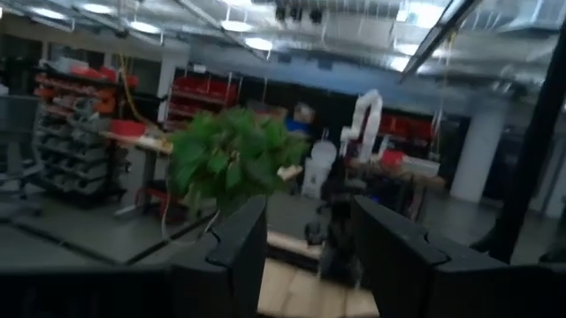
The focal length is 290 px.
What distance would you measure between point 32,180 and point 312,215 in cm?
326.5

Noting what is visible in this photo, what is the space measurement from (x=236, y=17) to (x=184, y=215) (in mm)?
3213

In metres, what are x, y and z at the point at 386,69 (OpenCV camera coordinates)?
(1.720, -1.566, 4.815)

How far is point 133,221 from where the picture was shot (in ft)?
9.58

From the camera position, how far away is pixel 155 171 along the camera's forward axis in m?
3.30

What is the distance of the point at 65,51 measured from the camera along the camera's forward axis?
4605 mm

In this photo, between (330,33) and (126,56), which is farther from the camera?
(126,56)

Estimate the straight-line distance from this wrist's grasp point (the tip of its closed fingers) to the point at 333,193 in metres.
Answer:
0.61

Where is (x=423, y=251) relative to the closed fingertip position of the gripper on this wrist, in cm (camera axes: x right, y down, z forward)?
(2.1, 0.1, -4.6)

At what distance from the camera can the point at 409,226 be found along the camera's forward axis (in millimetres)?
76

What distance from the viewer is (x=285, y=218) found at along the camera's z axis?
3744 millimetres

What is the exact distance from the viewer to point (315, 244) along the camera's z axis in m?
0.69

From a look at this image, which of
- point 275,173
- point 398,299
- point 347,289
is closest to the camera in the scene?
point 398,299

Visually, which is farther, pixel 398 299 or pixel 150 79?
pixel 150 79

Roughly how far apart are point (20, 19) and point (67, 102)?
2.78 metres

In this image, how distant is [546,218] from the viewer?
4673 mm

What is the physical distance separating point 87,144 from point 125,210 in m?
0.77

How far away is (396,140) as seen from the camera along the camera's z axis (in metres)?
4.05

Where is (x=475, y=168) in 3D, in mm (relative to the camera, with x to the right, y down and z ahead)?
(3290, 109, 4907)

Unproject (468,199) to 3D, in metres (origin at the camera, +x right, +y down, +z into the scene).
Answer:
(3.225, 0.656, 4.997)

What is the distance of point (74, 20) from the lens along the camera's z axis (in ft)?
15.26

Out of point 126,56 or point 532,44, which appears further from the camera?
point 126,56

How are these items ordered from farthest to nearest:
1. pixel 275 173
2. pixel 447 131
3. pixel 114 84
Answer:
1. pixel 447 131
2. pixel 114 84
3. pixel 275 173

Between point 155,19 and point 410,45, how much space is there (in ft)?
13.68

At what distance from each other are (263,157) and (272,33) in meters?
4.83

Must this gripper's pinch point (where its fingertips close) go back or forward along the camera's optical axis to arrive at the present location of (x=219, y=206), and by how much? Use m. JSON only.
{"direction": "forward", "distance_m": 0.319}

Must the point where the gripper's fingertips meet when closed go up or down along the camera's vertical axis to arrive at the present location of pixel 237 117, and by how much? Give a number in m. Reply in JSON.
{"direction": "up", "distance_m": 0.087}
